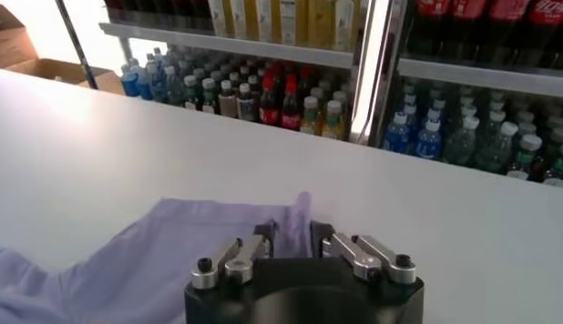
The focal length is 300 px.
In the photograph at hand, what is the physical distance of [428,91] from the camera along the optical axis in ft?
2.91

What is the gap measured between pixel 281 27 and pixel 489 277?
2.462ft

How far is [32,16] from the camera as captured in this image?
2.12 metres

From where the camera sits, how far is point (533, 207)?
24.3cm

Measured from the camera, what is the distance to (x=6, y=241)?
23.4cm

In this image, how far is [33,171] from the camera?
0.30 metres

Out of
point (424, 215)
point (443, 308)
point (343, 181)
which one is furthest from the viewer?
point (343, 181)

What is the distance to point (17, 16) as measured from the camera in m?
2.16

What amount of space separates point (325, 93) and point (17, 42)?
2309 millimetres

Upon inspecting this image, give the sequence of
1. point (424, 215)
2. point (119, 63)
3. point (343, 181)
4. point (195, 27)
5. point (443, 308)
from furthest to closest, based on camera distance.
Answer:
point (119, 63), point (195, 27), point (343, 181), point (424, 215), point (443, 308)

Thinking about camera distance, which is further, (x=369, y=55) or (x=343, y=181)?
(x=369, y=55)

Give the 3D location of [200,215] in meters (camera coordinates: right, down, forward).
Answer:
(-0.066, 0.044, 0.248)

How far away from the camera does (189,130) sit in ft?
1.15

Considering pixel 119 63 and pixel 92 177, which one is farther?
pixel 119 63

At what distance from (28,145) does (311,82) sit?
749 millimetres

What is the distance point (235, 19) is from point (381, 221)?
769 millimetres

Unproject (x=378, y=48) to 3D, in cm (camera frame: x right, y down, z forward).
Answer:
(20.0, -23.3, 61.9)

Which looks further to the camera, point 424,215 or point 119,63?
point 119,63

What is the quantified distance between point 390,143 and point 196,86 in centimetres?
65.3

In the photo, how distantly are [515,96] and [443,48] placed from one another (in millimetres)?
320

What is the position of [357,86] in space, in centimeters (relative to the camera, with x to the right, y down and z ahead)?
(16.8, -16.6, 66.7)

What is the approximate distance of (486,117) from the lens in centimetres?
77.1

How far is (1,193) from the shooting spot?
0.908 feet
